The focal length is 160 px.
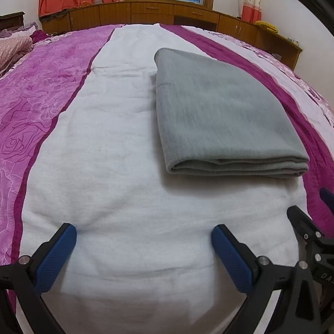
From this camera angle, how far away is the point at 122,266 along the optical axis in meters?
0.074

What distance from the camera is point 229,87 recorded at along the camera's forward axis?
16.0cm

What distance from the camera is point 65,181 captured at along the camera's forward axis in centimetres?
10.1

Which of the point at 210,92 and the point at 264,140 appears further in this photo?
the point at 210,92

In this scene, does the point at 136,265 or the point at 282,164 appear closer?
the point at 136,265

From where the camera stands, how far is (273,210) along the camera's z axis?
11.4 centimetres

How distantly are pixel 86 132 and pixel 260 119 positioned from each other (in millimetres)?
165

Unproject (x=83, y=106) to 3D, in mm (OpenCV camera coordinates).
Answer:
(-95, -73, 165)

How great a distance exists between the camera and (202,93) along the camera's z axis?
14.4 centimetres

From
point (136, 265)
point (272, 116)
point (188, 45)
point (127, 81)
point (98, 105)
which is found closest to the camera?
point (136, 265)

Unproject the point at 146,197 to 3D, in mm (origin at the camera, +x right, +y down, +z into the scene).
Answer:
(-13, 20, 104)

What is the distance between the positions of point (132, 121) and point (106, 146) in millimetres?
39

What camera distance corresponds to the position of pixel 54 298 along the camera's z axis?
55 millimetres

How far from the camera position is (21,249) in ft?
0.210

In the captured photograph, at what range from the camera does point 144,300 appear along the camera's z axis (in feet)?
0.215

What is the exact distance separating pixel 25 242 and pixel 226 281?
0.436ft

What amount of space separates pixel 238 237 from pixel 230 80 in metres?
0.172
